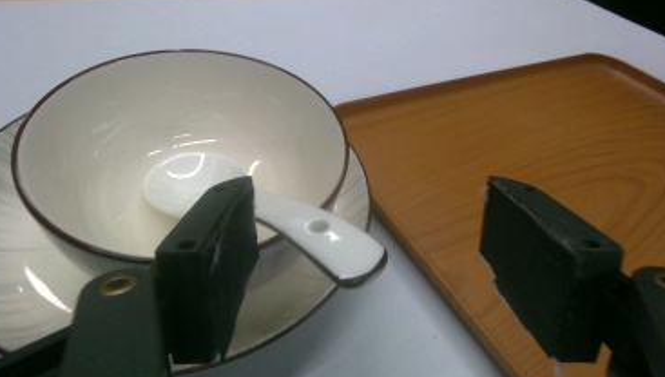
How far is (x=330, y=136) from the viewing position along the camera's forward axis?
0.559 feet

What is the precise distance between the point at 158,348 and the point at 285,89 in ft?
0.492

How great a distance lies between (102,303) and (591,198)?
0.296 m

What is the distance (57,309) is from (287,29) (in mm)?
308

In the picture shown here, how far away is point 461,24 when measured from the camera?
0.461 m

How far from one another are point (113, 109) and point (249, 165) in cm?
6.5

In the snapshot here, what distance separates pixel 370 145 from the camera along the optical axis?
0.269m

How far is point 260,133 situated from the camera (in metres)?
0.195

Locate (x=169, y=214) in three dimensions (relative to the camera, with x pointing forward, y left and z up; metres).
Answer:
(0.178, 0.074, -0.012)

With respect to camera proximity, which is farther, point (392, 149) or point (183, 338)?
point (392, 149)

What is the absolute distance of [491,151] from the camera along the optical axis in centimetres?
28.6

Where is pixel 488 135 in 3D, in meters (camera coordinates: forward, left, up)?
(0.300, -0.119, 0.041)

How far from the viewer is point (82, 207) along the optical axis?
15.6 cm

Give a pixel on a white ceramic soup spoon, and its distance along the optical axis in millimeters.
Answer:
(310,232), 107 millimeters

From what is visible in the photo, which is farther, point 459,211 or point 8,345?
point 459,211

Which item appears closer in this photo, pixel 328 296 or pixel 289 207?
pixel 289 207

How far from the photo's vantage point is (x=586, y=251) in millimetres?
68

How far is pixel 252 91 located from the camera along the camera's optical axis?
0.191m
